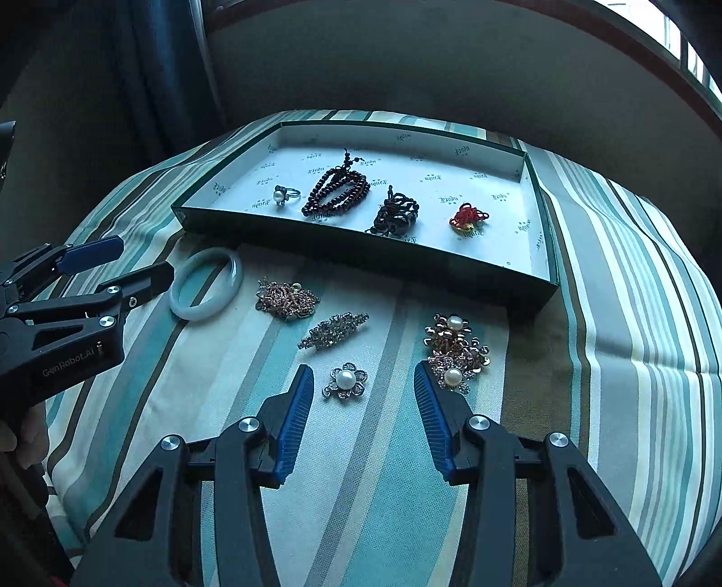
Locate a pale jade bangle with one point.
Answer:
(206, 289)

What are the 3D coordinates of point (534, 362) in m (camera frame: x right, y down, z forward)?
(0.106, 0.038, 0.148)

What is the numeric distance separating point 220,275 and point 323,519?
188mm

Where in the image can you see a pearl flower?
[346,380]

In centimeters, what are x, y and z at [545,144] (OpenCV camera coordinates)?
(50.1, -43.9, 55.3)

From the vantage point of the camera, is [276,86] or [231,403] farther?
[276,86]

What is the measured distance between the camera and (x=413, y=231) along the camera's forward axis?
21.7 cm

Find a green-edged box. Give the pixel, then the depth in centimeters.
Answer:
(361, 246), 17.6 centimeters

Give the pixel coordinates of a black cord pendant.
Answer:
(396, 216)

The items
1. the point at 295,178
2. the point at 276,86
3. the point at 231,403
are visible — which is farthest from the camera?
the point at 276,86

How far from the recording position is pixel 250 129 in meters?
0.47

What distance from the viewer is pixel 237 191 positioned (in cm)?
27.4

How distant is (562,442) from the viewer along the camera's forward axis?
0.06 metres

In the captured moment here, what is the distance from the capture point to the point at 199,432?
13.2 cm

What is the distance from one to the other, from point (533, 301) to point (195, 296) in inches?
9.74

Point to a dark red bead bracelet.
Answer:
(336,195)

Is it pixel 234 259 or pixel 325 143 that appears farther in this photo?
pixel 325 143

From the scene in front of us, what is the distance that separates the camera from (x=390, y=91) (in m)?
0.59

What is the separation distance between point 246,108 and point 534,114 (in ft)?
2.98

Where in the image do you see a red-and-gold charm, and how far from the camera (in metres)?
(468, 219), 0.210 metres

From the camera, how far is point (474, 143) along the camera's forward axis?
0.879 feet

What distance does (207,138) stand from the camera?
2.270ft

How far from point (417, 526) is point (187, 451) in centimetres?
11.1
